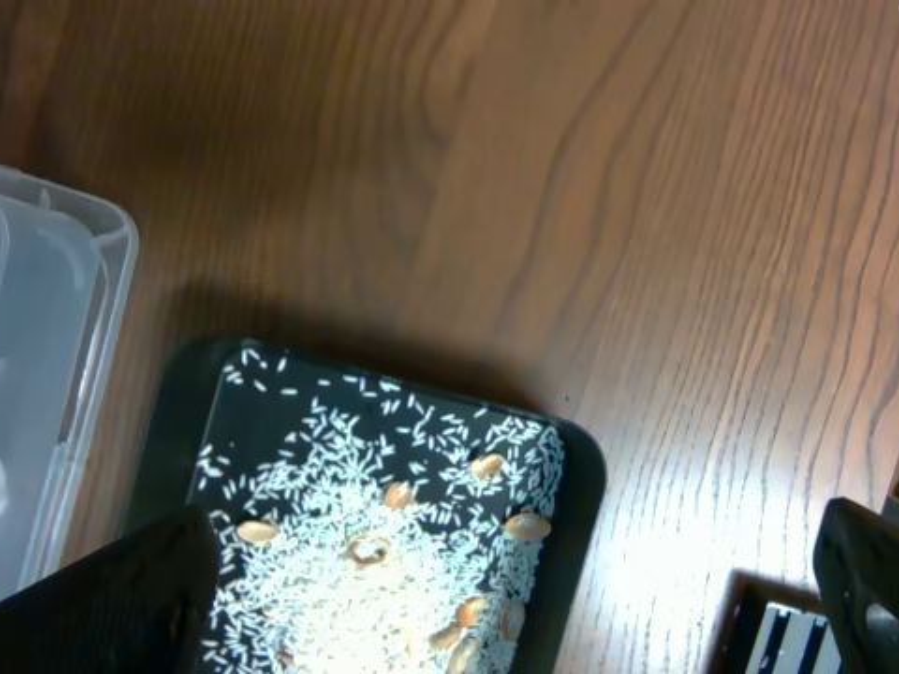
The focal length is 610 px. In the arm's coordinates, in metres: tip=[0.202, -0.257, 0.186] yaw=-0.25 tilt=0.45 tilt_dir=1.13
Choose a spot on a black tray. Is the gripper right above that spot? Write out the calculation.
Black tray: pixel (162, 495)
Spot straight below the gripper: (467, 412)
Gap right in the image ≈ -0.139 m
Gap up in the image ≈ -0.038 m
Image right, in the arm's axes = (cos(yaw), sin(yaw)) = (cos(-0.25), sin(-0.25)) = (0.969, -0.247)
Image up, in the arm's axes = (-sin(yaw), cos(yaw)) = (0.247, 0.969)
Move = gap right * image right + gap up * image up = -0.139 * (0.969, -0.247) + (-0.038) * (0.247, 0.969) = (-0.144, -0.002) m
New position = tip + move = (0.202, -0.257) + (-0.144, -0.002) = (0.058, -0.259) m
Length of the move = sqrt((-0.144)^2 + (-0.002)^2) = 0.144 m
Lined up (within 0.02 m)? 0.144 >= 0.02, so no
